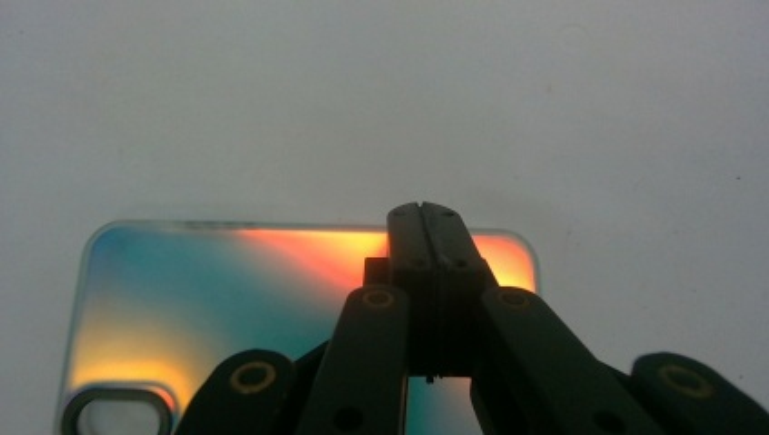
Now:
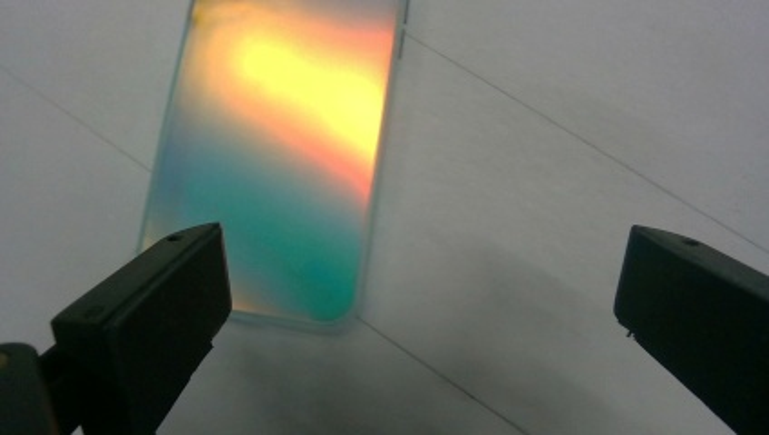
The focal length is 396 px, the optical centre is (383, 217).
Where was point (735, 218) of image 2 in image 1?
out of view
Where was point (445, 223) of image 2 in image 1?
out of view
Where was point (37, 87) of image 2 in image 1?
out of view
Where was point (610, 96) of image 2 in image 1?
out of view
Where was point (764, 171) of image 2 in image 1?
out of view
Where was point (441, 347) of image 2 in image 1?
out of view
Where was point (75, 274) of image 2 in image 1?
out of view
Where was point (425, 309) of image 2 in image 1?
out of view
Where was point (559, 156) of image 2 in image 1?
out of view
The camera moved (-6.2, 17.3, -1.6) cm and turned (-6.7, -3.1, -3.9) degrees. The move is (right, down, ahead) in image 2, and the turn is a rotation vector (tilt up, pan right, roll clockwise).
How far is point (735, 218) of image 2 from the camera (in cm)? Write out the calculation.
In image 1: out of view, so can't triangulate
Depth by eye ~ 13.2 cm
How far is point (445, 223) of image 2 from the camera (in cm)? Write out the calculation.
In image 1: out of view, so can't triangulate
Depth by eye ~ 13.5 cm
